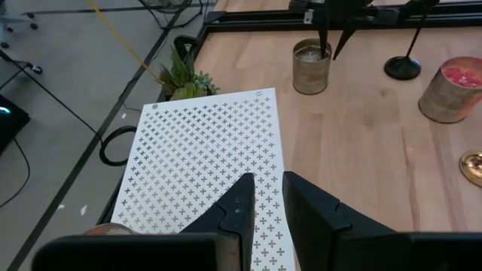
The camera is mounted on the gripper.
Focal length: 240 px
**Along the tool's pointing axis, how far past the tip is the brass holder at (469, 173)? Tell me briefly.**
0.246 m from the fingertips.

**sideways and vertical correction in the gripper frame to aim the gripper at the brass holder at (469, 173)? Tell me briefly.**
It's 0.349 m right and 0.129 m down.

